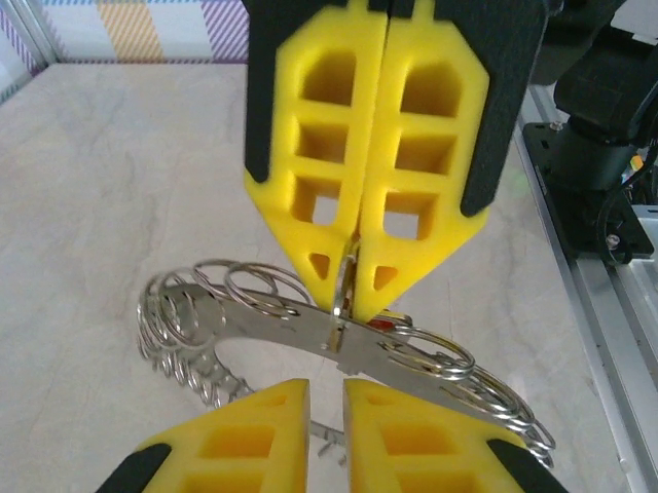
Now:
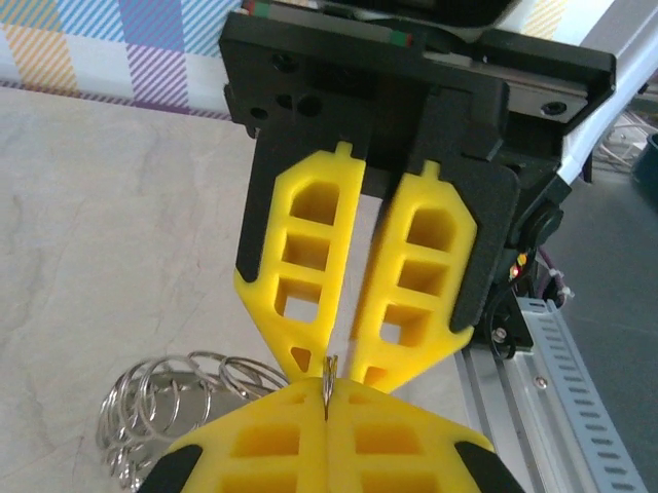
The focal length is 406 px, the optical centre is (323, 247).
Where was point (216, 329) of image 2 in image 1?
hidden
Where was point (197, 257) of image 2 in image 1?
hidden
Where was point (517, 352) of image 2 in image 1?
[634, 259]
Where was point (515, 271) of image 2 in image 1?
[627, 176]
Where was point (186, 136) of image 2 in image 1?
hidden
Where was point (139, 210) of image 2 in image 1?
[230, 154]
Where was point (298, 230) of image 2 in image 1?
moved
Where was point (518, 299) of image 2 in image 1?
[634, 206]
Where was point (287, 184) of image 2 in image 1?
moved
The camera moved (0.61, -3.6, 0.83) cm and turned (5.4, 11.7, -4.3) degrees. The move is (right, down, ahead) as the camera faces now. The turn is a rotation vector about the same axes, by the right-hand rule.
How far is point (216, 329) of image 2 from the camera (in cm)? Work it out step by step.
Match in image 1: hidden, so can't triangulate
Estimated depth: about 34.7 cm
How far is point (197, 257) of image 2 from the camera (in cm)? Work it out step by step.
Match in image 1: hidden, so can't triangulate
Estimated depth: about 40.5 cm
